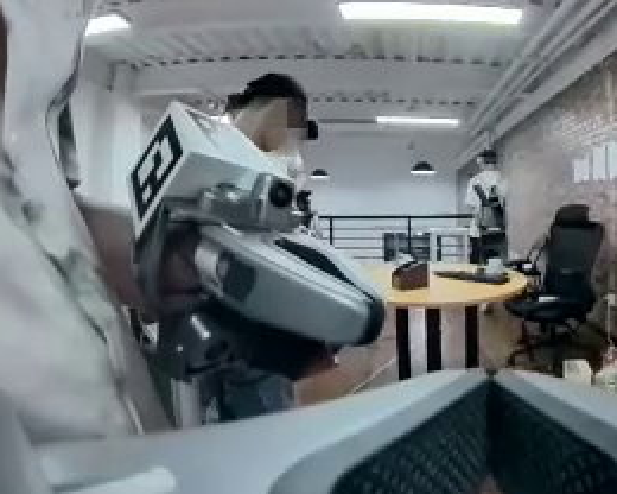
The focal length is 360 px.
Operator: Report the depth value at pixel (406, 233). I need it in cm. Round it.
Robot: 496 cm.
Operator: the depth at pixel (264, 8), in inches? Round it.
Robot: 113 in.
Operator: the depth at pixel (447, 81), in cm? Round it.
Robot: 395 cm.
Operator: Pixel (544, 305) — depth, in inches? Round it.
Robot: 76 in.
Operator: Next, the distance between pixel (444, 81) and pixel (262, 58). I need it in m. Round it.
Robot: 2.34 m.
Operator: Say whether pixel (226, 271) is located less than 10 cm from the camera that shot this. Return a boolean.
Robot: False
